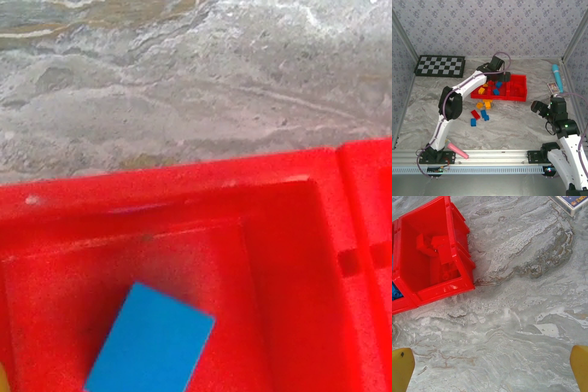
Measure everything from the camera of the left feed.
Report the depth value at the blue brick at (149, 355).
159 mm

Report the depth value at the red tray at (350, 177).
135 mm

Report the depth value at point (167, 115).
213 mm

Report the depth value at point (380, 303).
129 mm

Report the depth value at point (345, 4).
241 mm

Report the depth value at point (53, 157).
201 mm

